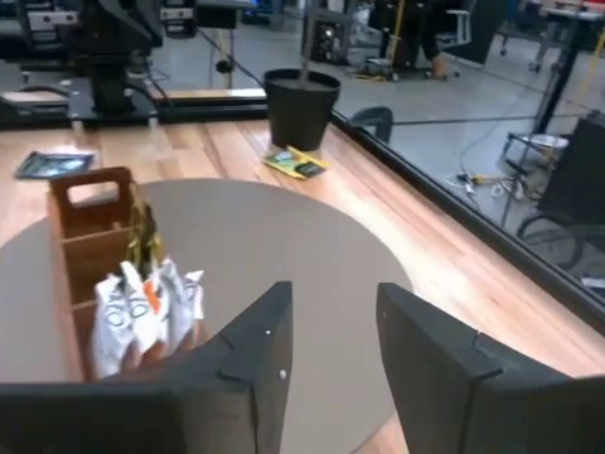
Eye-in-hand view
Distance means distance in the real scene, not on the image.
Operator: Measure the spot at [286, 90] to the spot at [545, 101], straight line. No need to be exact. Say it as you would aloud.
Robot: Three hundred nineteen centimetres
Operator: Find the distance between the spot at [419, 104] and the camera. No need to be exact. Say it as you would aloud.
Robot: Three hundred ninety-five centimetres
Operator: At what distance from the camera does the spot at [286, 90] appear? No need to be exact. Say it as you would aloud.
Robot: Fifty-eight centimetres
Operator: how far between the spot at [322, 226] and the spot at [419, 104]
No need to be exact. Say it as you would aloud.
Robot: Three hundred eighty-four centimetres
